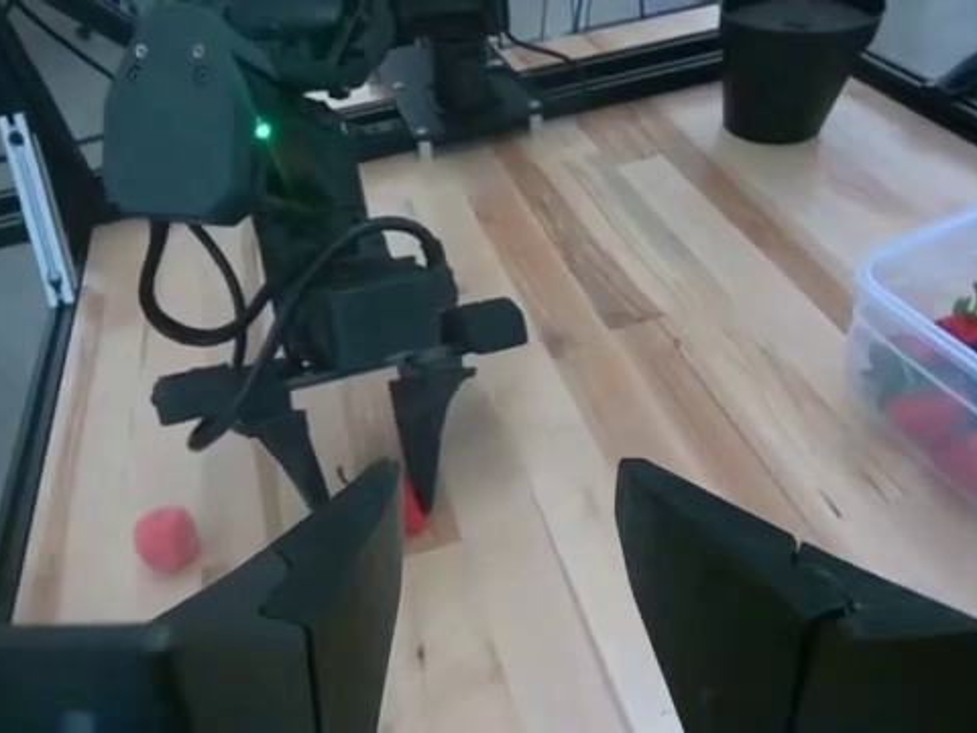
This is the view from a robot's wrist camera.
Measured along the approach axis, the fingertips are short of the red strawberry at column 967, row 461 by 18.1 centimeters.
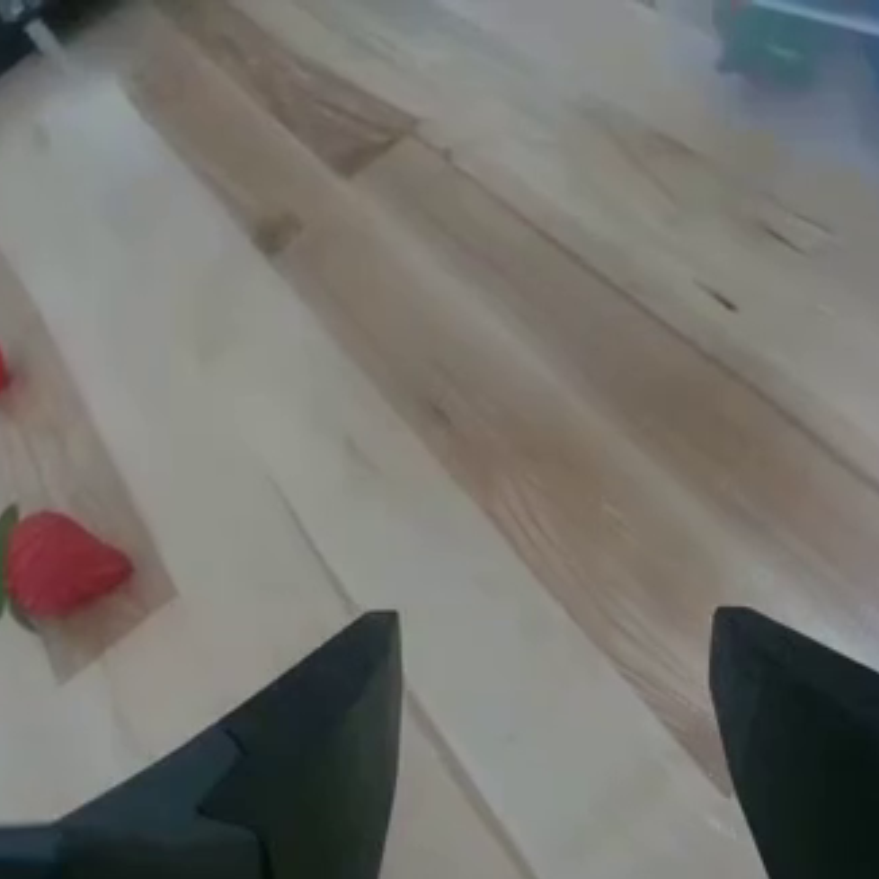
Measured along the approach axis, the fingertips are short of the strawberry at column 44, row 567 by 14.2 centimeters.
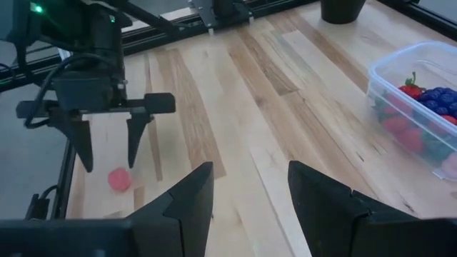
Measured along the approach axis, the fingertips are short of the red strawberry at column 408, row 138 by 18.0 centimeters.
